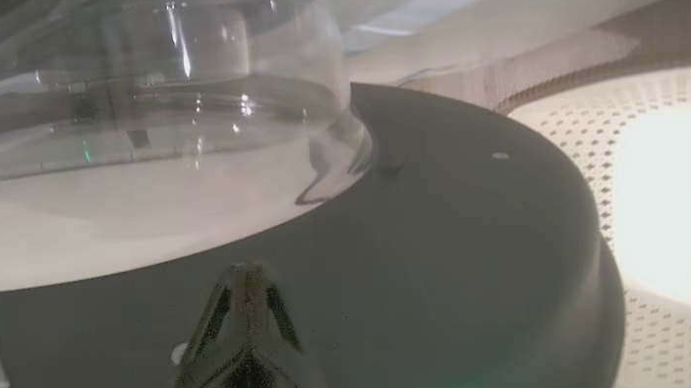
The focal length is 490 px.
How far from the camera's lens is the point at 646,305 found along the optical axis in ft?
1.739

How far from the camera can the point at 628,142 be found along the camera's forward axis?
0.541m

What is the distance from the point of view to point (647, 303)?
1.739 ft

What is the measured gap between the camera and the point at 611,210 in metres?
0.549

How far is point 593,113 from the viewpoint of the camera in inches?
20.58

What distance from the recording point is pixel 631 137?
1.763 feet

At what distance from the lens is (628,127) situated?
0.536 metres

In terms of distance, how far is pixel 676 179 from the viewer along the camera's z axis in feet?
1.651

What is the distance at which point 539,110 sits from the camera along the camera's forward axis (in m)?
0.498
